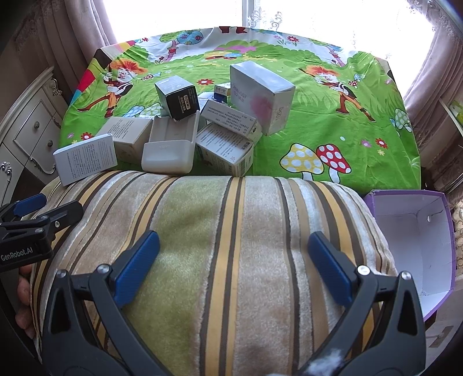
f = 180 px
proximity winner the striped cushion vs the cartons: the striped cushion
